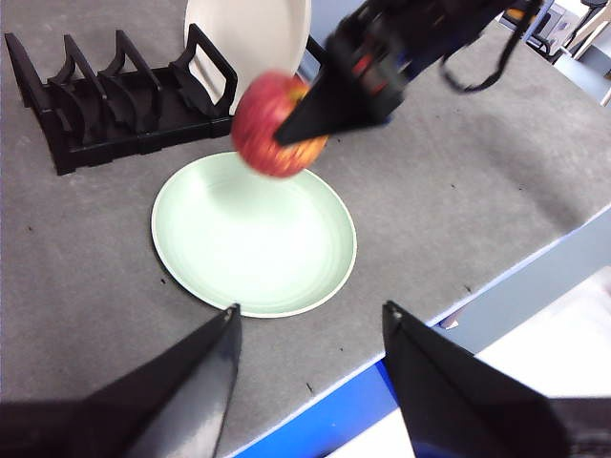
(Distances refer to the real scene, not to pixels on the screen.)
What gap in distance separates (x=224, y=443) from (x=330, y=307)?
15.0 cm

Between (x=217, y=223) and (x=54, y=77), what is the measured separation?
23.8 centimetres

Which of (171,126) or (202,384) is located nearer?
(202,384)

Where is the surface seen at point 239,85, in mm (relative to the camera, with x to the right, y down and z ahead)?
(-86, -168, 506)

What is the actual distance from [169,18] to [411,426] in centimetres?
67.9

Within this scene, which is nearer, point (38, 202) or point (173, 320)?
point (173, 320)

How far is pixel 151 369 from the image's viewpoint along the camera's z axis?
90 mm

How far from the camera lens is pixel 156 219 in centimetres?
39.7

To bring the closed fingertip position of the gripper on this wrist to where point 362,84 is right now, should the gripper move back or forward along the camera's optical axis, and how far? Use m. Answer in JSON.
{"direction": "forward", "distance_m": 0.138}

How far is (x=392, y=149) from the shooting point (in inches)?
23.24

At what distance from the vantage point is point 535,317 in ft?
1.585

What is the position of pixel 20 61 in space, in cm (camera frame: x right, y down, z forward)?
(-26.8, -15.4, 39.7)

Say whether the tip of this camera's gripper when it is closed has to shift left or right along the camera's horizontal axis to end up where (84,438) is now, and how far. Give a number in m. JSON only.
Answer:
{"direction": "left", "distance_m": 0.029}

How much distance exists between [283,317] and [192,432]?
0.308 meters

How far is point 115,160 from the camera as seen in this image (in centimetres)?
45.4

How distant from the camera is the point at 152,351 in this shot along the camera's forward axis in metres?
0.349

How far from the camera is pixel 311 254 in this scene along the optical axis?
441 mm

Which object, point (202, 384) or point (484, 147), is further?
point (484, 147)

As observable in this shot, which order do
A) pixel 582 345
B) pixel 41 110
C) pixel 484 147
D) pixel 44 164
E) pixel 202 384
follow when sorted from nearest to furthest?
pixel 202 384 → pixel 41 110 → pixel 44 164 → pixel 582 345 → pixel 484 147

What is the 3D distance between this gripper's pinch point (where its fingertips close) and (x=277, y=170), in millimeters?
198

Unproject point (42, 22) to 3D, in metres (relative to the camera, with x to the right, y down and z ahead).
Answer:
(-0.346, -0.266, 0.555)

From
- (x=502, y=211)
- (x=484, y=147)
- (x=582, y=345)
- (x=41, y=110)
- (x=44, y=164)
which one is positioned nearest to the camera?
(x=41, y=110)

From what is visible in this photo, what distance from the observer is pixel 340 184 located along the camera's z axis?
1.713 ft

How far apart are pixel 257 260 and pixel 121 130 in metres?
0.206

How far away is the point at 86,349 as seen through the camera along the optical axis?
1.105ft

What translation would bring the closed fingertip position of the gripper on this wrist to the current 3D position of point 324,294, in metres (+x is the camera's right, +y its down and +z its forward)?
(0.011, 0.034, 0.269)

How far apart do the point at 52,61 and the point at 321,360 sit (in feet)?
1.531
